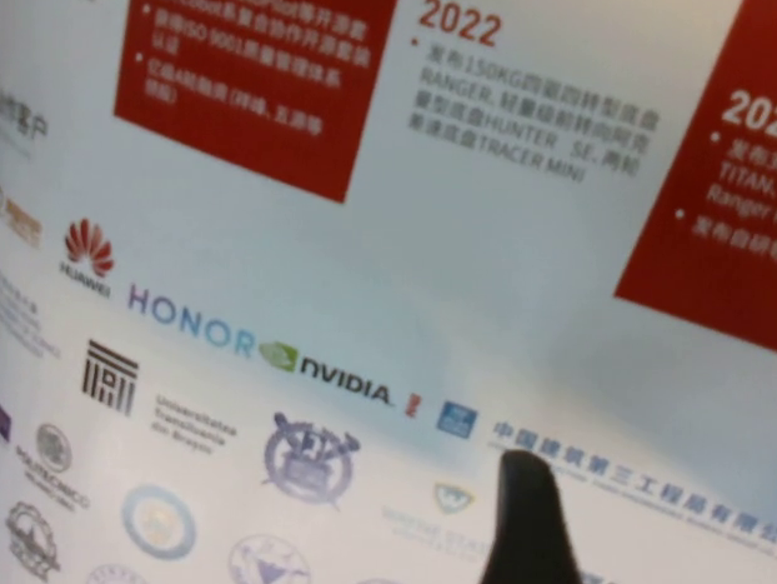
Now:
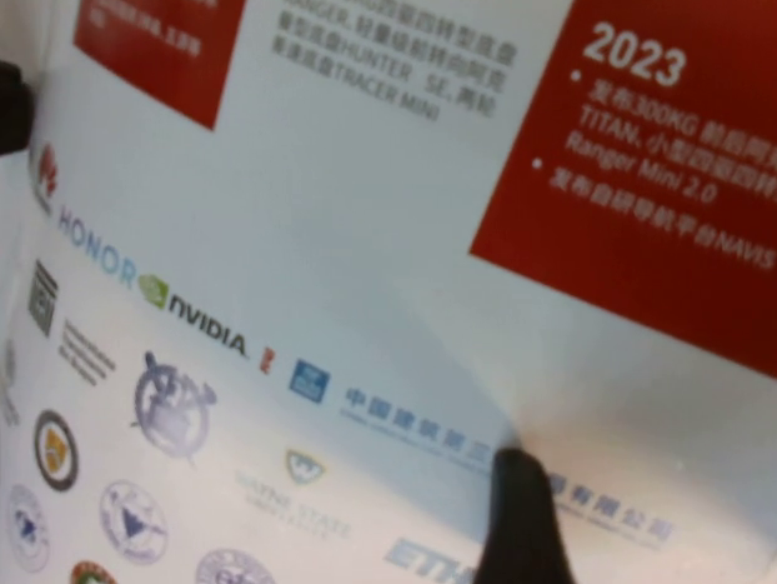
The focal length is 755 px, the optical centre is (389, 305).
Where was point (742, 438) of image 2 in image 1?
out of view
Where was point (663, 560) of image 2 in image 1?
out of view
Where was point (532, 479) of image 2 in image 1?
on the gripper
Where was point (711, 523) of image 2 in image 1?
out of view
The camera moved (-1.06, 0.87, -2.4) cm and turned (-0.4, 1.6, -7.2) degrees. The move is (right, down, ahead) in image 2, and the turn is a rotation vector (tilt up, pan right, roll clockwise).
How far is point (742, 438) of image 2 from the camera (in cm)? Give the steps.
Match in image 1: out of view, so can't triangulate
Estimated depth ≈ 10.7 cm
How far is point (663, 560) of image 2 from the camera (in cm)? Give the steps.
Match in image 1: out of view, so can't triangulate
Estimated depth ≈ 11.6 cm
